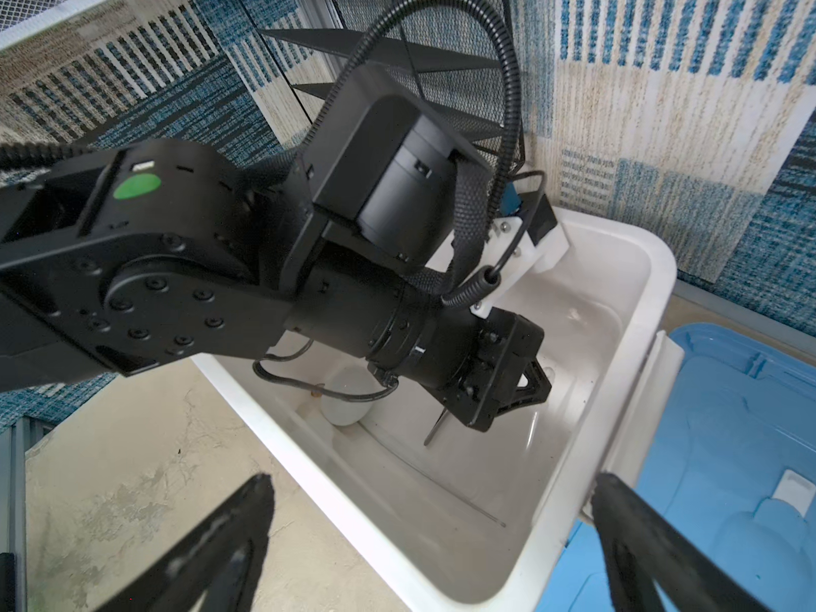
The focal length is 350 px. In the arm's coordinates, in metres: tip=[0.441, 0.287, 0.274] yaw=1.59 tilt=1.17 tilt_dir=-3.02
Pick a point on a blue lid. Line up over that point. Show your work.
Blue lid: pixel (760, 415)
Where the gripper would land: (504, 569)
Error right in the picture ~ 0.232 m
Error up in the picture ~ 0.093 m
Picture right, in the arm's axes = (cos(yaw), sin(yaw)) = (cos(1.59), sin(1.59)) = (-0.019, 1.000)
Picture up, in the arm's axes = (-sin(yaw), cos(yaw)) = (-1.000, -0.019)
Move = error right * picture right + error up * picture up = 0.232 * (-0.019, 1.000) + 0.093 * (-1.000, -0.019) = (-0.097, 0.230) m
Target = tip + move = (0.441, 0.287) + (-0.097, 0.230) = (0.344, 0.517) m
Distance to move = sqrt((-0.097)**2 + 0.230**2) = 0.250 m
Lined up to begin with (within 0.02 m)? 0.250 >= 0.02, so no
